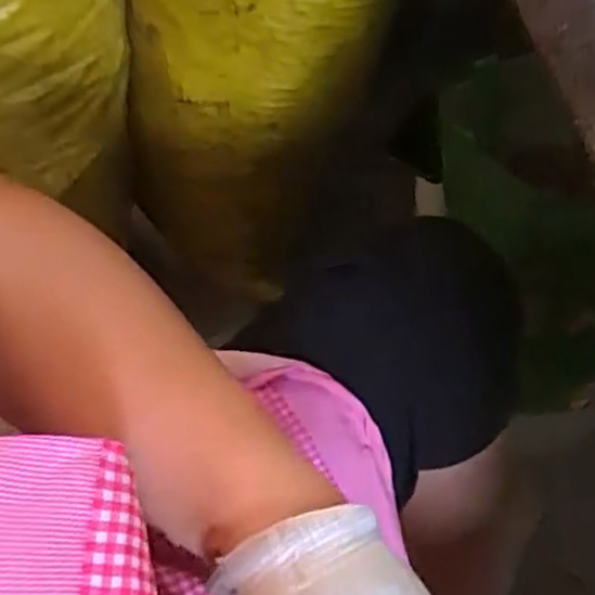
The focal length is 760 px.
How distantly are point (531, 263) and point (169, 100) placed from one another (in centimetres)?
40.1

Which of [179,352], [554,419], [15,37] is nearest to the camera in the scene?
[179,352]

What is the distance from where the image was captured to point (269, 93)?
731 mm

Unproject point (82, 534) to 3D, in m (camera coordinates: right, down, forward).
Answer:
(-0.058, 0.065, 0.230)

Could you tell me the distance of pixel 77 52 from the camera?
26.67 inches

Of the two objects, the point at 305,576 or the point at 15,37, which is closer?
the point at 305,576

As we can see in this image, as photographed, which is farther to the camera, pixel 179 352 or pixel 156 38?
pixel 156 38

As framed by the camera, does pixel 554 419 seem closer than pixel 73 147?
No

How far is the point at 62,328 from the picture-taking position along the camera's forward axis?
11.87 inches

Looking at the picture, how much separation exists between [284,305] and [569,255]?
1.023 ft

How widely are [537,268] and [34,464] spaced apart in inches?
21.50

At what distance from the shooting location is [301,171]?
2.845ft

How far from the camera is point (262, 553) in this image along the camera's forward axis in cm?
24.3

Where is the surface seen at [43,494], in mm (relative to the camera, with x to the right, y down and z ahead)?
(-68, 53, 229)

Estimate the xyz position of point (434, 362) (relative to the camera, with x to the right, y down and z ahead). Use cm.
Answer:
(9.1, 4.2, 50.6)

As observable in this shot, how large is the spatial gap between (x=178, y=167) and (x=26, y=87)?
0.642ft

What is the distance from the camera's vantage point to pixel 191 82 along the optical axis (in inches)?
30.16

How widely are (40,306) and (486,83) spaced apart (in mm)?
503

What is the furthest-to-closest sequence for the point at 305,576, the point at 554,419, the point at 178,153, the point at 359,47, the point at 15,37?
the point at 554,419 → the point at 178,153 → the point at 359,47 → the point at 15,37 → the point at 305,576

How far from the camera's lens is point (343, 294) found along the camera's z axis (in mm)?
494

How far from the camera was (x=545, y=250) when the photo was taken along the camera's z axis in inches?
26.61

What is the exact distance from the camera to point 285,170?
33.96 inches

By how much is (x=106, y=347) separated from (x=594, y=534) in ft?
2.191
